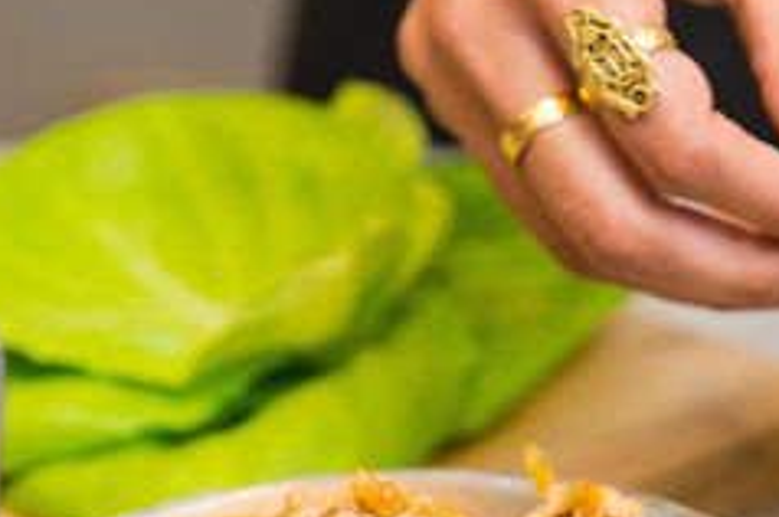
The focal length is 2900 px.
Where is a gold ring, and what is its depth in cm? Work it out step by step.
Position in the image: (616, 60)
Opposite edges: (577, 8), (649, 106)
Size in pixels = √((649 - 577)² + (106 - 8)²) = 122 px
True size ≈ 2.7 cm
Depth = focal length · true size / size in pixels = 2900 · 2.7 / 122 = 64.2 cm
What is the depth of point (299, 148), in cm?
89.3
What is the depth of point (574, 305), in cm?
85.0
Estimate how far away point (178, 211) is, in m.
0.874
